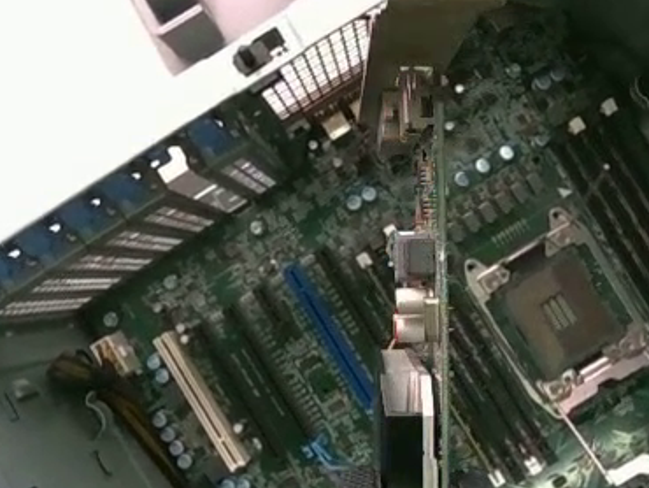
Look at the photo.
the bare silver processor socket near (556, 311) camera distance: 0.375 m
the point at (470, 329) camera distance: 0.380 m
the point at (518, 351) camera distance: 0.376 m
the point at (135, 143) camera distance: 0.254 m
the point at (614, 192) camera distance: 0.375 m
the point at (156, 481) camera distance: 0.380 m
